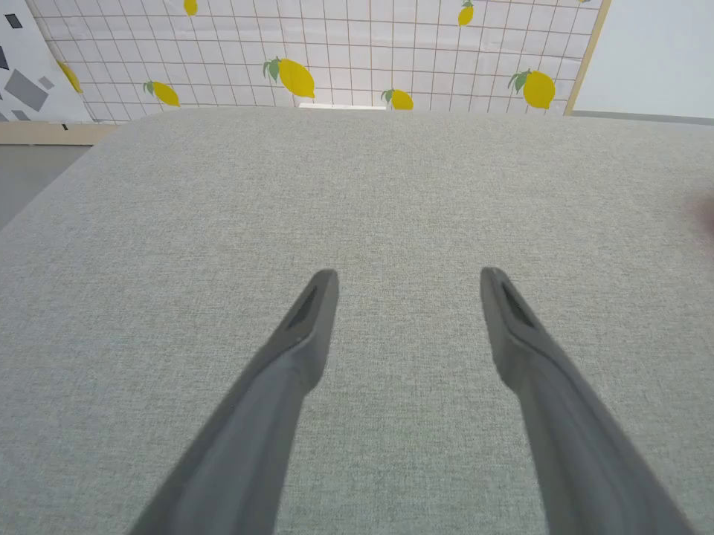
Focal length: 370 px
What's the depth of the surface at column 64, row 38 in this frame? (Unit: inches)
33

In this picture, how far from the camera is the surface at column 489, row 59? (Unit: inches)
31

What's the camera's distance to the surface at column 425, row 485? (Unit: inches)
6

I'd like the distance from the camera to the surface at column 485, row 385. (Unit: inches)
7

